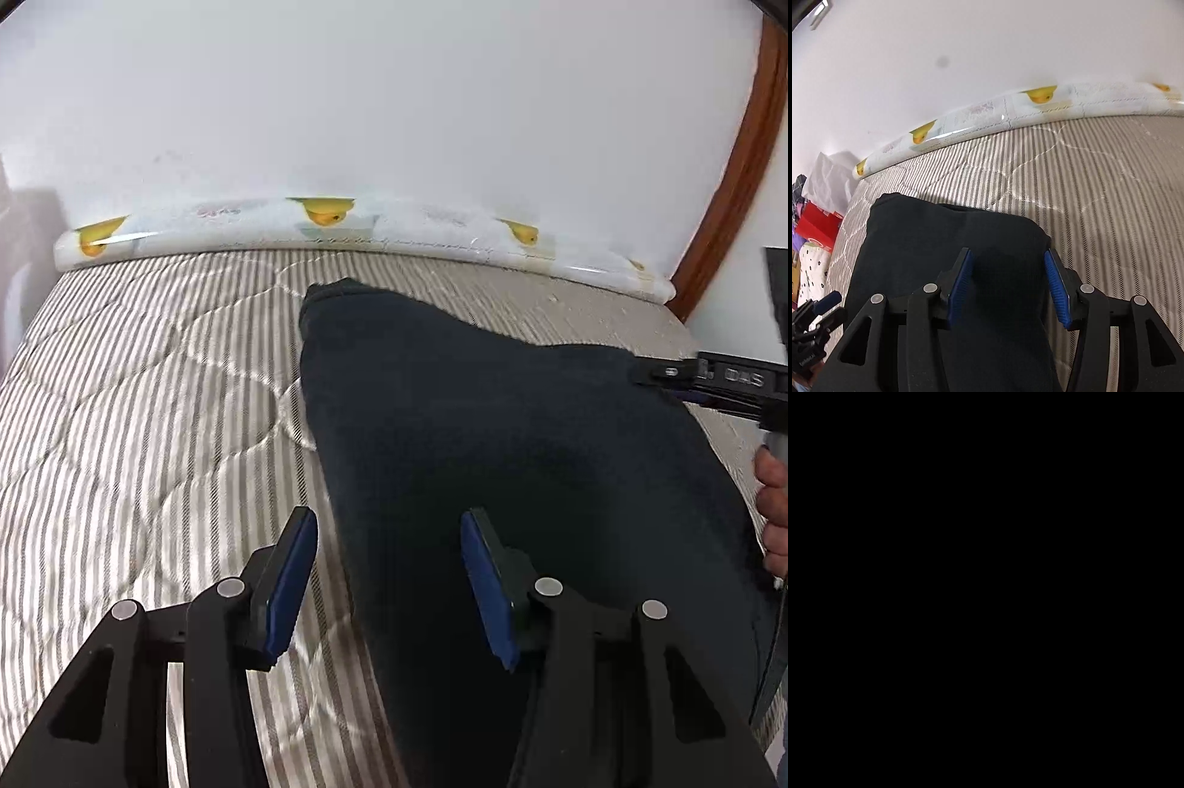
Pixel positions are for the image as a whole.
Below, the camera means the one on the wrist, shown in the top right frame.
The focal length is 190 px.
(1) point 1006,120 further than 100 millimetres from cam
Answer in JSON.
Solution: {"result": true}
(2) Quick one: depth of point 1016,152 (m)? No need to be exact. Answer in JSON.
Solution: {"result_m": 0.28}
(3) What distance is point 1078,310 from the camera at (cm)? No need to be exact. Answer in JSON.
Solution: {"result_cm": 6}
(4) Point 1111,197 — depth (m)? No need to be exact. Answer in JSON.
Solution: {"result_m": 0.18}
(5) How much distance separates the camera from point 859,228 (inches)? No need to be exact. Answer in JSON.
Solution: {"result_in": 14}
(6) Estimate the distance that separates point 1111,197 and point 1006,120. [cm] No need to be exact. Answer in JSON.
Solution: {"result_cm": 20}
